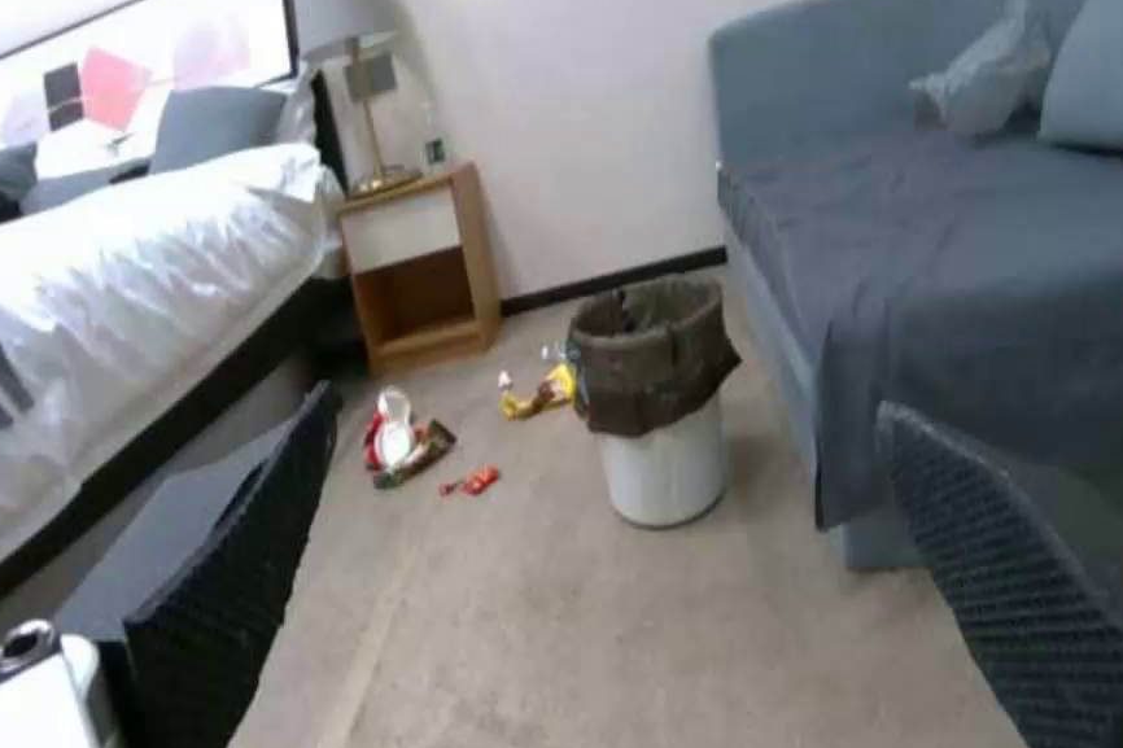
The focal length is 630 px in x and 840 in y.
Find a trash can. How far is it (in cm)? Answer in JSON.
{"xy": [652, 355], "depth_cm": 93.0}
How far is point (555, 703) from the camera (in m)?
0.79
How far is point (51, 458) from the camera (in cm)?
96.3
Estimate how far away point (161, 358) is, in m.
1.21
